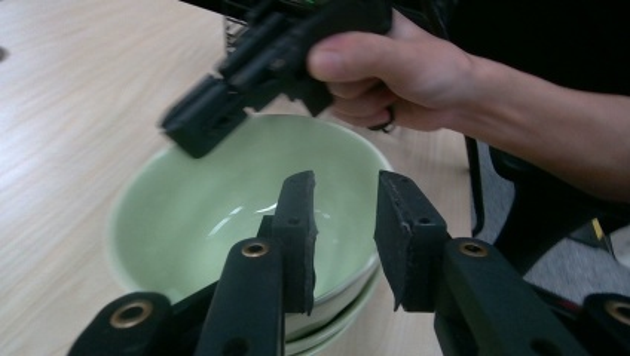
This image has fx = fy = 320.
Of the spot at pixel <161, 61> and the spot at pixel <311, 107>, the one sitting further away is the spot at pixel <161, 61>.
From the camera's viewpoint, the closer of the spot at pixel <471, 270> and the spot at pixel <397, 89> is the spot at pixel <471, 270>.
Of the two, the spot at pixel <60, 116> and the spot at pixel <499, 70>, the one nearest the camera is the spot at pixel <499, 70>.
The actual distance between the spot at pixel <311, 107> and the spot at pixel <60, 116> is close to 254 millimeters.
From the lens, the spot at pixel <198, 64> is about 385 millimeters away.
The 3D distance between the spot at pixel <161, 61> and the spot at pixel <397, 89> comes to 308 millimeters.
